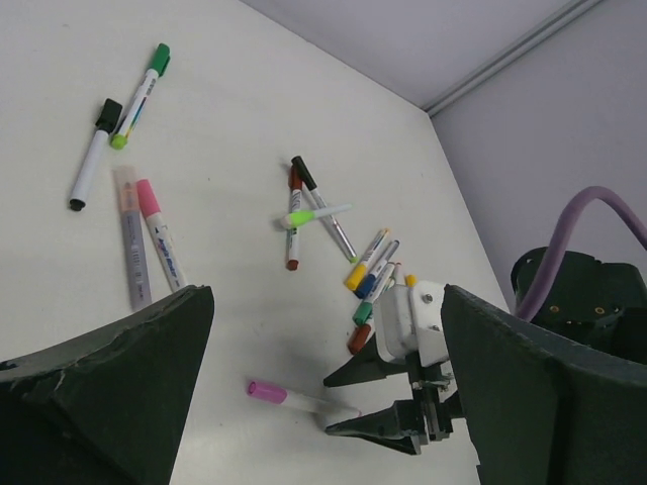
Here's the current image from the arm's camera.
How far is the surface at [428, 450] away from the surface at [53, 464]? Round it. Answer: 0.44 meters.
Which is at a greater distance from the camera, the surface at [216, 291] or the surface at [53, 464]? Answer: The surface at [216, 291].
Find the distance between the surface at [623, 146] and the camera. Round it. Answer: 0.70 meters.
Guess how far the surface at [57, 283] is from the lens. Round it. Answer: 0.25 meters.
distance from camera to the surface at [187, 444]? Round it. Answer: 0.26 meters.
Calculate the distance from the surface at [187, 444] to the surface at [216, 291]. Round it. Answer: 0.12 meters.
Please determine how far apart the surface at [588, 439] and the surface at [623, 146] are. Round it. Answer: 0.84 meters.
